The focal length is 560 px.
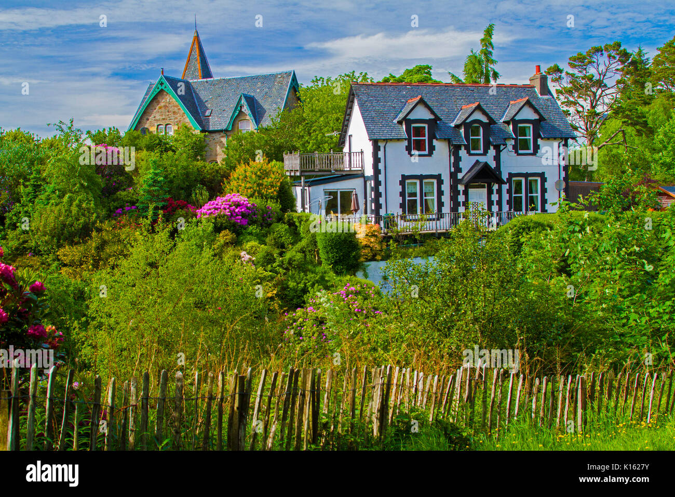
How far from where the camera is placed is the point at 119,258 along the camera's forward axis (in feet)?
49.0

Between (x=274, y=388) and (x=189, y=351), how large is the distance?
144 inches

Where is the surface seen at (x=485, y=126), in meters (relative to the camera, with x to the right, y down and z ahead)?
(7.64, -6.27, 28.61)

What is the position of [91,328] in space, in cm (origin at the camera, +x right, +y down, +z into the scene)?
(-468, 152, 1056)

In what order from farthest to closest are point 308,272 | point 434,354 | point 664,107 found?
point 664,107, point 308,272, point 434,354

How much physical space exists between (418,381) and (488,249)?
3.40 metres

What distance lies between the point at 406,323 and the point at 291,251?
343 inches

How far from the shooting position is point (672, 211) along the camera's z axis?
426 inches

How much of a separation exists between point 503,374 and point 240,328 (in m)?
4.69

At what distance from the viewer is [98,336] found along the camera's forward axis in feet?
31.0

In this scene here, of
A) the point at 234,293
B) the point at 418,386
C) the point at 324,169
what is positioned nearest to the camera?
the point at 418,386

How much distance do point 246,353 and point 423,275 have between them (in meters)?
3.43

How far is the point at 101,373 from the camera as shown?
27.7ft

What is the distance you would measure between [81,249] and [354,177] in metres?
14.3

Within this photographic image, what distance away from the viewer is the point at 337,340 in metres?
11.5

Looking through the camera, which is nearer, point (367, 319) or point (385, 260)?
point (367, 319)

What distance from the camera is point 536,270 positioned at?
11.6 meters

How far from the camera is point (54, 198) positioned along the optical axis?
18016 millimetres

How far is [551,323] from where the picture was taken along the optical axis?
9.67m

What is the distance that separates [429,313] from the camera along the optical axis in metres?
9.29

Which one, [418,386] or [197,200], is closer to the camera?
[418,386]

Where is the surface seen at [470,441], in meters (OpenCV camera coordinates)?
(1.55, 2.25, 6.50)

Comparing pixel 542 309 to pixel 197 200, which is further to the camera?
pixel 197 200
